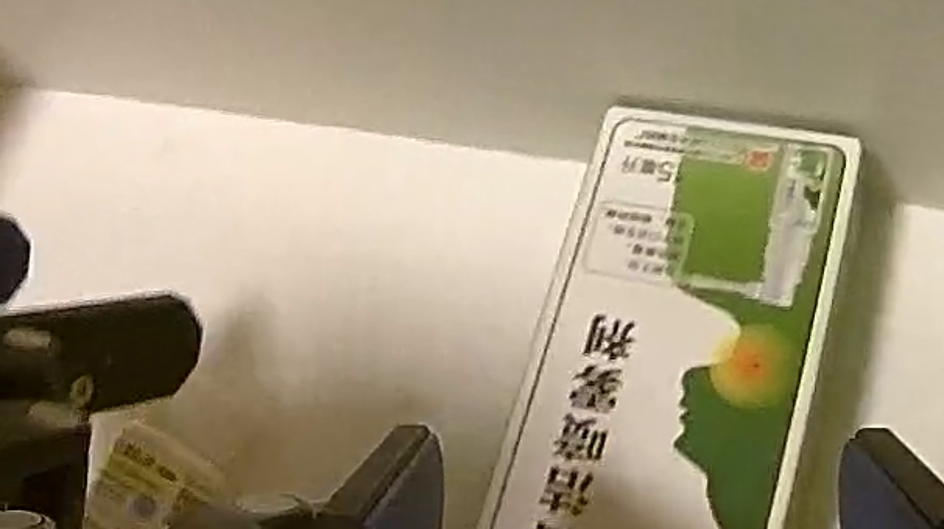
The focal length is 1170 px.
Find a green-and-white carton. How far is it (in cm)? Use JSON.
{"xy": [639, 498], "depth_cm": 20.9}
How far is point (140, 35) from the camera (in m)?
0.284
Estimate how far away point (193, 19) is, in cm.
26.9
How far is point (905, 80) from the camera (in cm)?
22.1
